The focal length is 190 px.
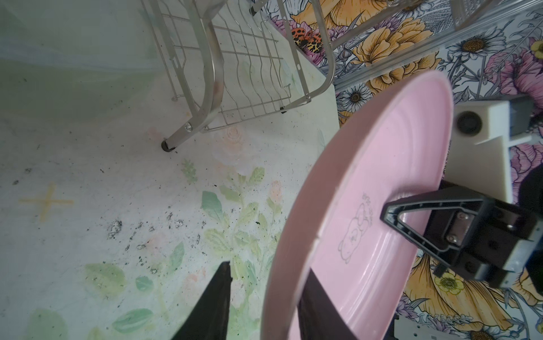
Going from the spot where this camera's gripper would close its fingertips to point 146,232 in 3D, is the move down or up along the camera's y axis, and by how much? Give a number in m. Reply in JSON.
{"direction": "down", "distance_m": 0.026}

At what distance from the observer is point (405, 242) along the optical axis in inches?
7.45

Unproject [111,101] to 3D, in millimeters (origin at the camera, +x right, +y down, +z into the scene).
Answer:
(-180, -68, 224)

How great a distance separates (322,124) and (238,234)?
48.4 centimetres

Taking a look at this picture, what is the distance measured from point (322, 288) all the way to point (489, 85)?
34.50 inches

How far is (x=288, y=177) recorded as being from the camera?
0.47m

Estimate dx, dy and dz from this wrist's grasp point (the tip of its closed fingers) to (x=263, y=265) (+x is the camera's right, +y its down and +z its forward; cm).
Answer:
(-0.2, 12.9, 26.6)

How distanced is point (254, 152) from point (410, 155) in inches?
10.84

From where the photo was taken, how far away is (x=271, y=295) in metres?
0.07

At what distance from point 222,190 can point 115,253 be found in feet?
0.50

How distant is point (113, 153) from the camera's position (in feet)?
0.71

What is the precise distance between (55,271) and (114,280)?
48mm

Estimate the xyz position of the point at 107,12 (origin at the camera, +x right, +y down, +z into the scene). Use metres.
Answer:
(-0.195, -0.175, 0.236)

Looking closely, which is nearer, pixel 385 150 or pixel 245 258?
pixel 385 150

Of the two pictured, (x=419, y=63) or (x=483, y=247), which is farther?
(x=419, y=63)

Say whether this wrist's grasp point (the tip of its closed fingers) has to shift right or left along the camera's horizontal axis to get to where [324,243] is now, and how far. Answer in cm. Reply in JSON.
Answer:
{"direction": "right", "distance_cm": 3.7}

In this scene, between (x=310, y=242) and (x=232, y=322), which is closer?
(x=310, y=242)

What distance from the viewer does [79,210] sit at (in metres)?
0.19

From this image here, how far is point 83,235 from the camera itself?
189mm

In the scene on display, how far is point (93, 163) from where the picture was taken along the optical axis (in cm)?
20.3

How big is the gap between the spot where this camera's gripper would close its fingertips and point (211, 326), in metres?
0.04

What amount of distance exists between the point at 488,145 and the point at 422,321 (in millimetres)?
772

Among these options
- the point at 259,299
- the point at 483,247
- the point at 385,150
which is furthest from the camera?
the point at 259,299

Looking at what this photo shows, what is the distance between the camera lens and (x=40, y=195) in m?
0.17

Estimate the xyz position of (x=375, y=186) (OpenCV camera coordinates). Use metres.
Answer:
(0.082, 0.016, 0.142)

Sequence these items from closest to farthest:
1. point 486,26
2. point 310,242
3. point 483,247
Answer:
point 310,242
point 483,247
point 486,26

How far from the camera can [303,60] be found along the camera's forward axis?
638 mm
